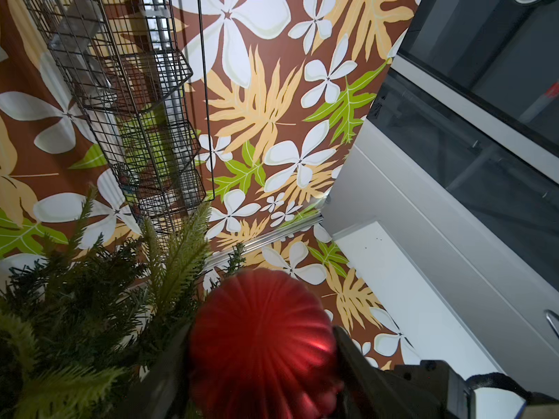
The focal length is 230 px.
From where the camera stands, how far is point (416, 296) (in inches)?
38.78

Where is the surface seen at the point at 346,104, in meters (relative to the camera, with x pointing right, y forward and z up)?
(0.174, 0.637, 0.262)

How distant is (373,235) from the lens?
111.8cm

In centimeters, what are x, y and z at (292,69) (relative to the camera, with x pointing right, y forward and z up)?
(2.5, 48.0, 26.8)

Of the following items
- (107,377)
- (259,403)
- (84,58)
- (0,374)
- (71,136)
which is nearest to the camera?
(259,403)

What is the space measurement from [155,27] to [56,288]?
0.31 m

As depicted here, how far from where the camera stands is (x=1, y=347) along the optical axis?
13.8cm

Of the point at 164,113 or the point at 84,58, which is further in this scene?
the point at 164,113

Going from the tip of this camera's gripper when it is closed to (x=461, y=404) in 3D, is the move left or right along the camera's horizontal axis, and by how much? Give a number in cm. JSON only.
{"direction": "right", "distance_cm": 11.7}

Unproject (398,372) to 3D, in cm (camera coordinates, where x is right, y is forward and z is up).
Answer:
(8.9, 18.7, -11.5)

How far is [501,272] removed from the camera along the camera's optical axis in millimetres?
1629

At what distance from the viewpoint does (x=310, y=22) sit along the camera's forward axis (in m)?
0.43

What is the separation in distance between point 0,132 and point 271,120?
1.534 ft

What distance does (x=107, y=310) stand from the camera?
20.4 cm

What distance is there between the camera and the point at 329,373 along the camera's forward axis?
0.234 feet

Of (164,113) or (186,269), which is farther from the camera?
(164,113)

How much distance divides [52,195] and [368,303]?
963 mm

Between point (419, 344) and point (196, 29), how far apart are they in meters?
1.04

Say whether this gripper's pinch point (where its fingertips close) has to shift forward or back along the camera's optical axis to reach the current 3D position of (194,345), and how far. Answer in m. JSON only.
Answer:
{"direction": "back", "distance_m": 0.022}

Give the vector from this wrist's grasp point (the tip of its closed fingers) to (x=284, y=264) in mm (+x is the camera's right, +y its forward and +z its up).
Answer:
(22, 849, -157)

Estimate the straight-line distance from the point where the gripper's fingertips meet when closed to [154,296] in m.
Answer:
0.15

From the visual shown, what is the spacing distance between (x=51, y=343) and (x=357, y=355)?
0.604 feet

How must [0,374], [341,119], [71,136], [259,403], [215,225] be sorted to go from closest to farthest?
[259,403] < [0,374] < [71,136] < [341,119] < [215,225]

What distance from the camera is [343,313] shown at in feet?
2.83

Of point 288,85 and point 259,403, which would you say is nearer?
point 259,403

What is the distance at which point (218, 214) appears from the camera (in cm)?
71.4

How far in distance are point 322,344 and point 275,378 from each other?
1.8 cm
